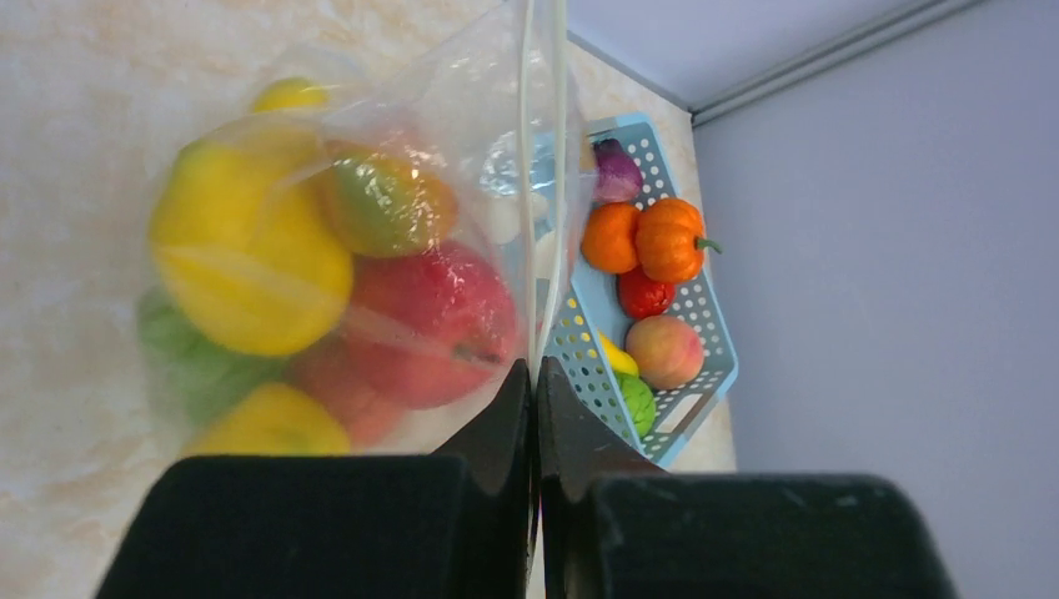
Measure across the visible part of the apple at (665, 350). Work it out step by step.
Real size ≈ 7.5 cm
Edge pixels: (649, 317), (682, 383)
Size in the image = √((682 - 649)² + (383 - 317)²) = 74 px
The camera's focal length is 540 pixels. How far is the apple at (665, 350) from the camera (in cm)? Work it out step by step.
Distance = focal length × real size / size in the image = 540 × 7.5 / 74 = 54.7 cm
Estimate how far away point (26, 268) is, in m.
0.262
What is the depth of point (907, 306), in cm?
64.5
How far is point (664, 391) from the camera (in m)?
0.576
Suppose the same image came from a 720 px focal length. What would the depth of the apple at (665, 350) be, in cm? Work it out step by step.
Distance = focal length × real size / size in the image = 720 × 7.5 / 74 = 73.0 cm
